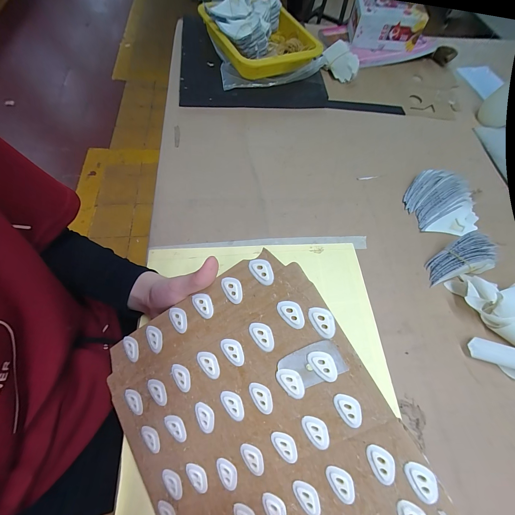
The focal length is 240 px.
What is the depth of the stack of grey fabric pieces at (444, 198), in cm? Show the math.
Edge pixels: (403, 202), (473, 203)
Physical span ≈ 11.5 cm
Apparent span = √((473 − 403)² + (203 − 202)²) = 70 px
Distance from the camera = focal length × physical span / apparent span = 240 × 11.5 / 70 = 39.4 cm
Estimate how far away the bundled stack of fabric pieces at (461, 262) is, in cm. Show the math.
Edge pixels: (425, 267), (496, 246)
Physical span ≈ 10.8 cm
Apparent span = √((496 − 425)² + (267 − 246)²) = 74 px
Distance from the camera = focal length × physical span / apparent span = 240 × 10.8 / 74 = 35.0 cm
